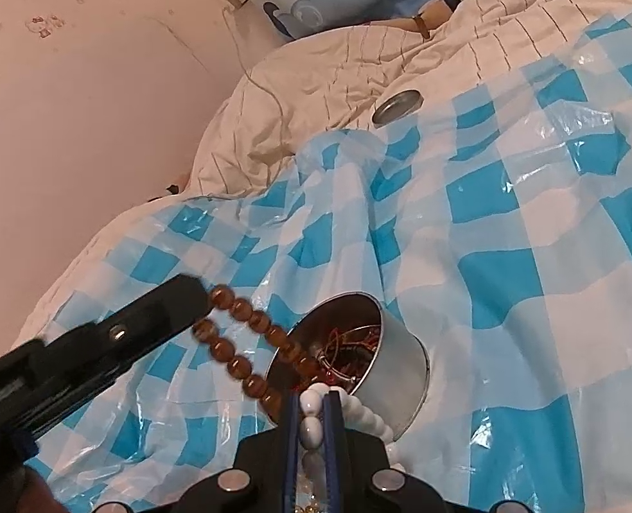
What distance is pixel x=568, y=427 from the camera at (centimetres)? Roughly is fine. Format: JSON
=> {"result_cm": 13}
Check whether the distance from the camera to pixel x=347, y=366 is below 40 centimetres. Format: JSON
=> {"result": true}
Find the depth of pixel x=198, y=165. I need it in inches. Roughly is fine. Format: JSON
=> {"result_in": 34}
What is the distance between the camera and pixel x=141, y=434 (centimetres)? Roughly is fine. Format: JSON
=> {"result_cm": 37}
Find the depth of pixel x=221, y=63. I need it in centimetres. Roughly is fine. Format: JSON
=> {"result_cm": 119}
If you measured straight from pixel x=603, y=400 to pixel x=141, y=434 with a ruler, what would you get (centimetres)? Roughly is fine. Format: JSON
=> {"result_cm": 42}
